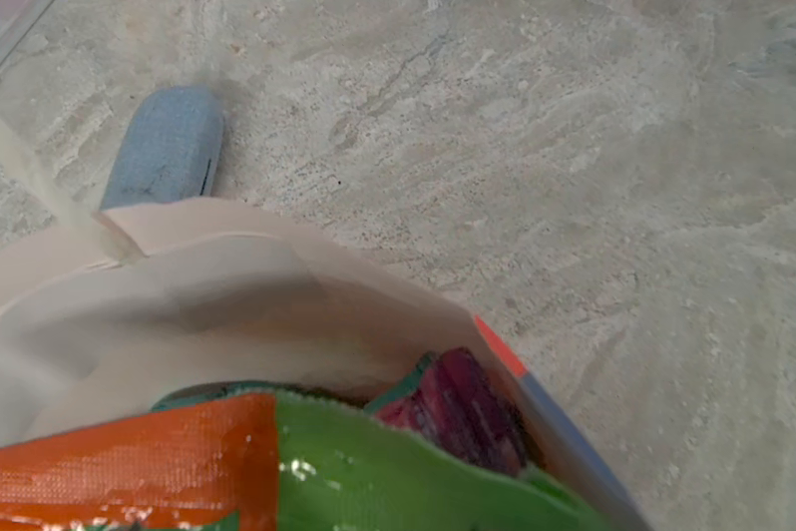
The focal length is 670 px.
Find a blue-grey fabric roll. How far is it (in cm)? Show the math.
Position in the image: (169, 147)
Edges: (122, 140), (216, 164)
Size in pixels = √((216 - 122)² + (164 - 140)²) = 97 px
Physical size ≈ 6.1 cm
Distance from the camera = focal length · physical size / size in pixels = 670 · 6.1 / 97 = 42.1 cm
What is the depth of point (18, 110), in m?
0.48
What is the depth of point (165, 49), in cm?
47.1
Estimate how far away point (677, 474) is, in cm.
32.0
